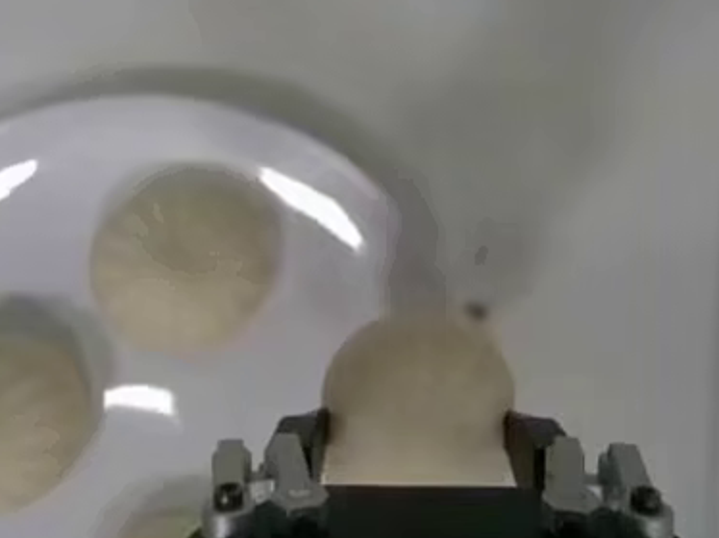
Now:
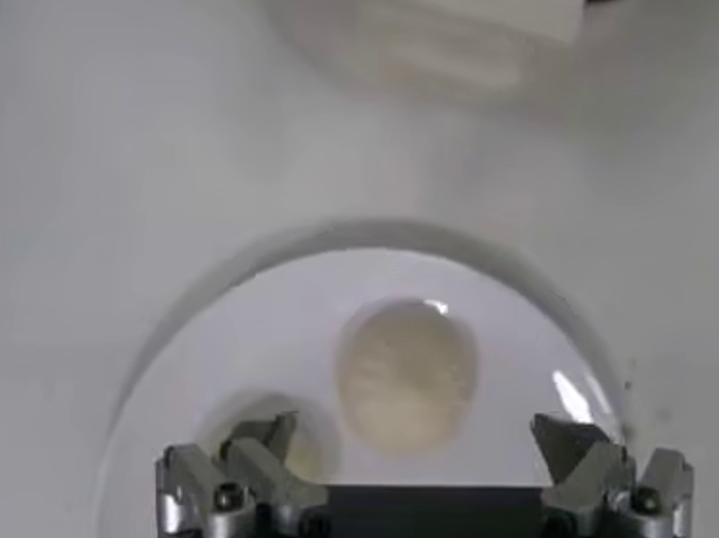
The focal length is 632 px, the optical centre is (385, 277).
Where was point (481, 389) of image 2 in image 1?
[288, 272]
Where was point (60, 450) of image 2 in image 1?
out of view
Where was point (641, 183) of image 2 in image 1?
[484, 8]
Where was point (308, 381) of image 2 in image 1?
[62, 277]
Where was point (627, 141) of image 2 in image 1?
out of view
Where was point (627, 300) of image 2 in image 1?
[471, 155]
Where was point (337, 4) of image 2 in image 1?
out of view
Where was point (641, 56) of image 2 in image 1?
out of view
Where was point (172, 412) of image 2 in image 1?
out of view
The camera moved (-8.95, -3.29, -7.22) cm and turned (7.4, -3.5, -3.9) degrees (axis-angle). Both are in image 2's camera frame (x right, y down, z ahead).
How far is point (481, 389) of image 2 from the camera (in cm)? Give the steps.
In image 1: (288, 272)
Lens distortion: small
With the camera's turn undone = (288, 272) rotated by (-7.4, 3.5, 3.9) degrees = (324, 348)
Shift in x = 324 - 481 = -157 px
Pixels from centre = 324 - 385 = -61 px
Depth = (focal length × move right - pixels from centre × move ahead) / shift = (632 × (-8.95) - (-61) × (-7.22)) / (-157) = (-5656.4 - 440.42) / (-157) = -6096.82 / (-157) = 38.8 cm
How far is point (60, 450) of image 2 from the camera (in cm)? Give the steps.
In image 1: out of view, so can't triangulate
Depth by eye ≈ 36.4 cm
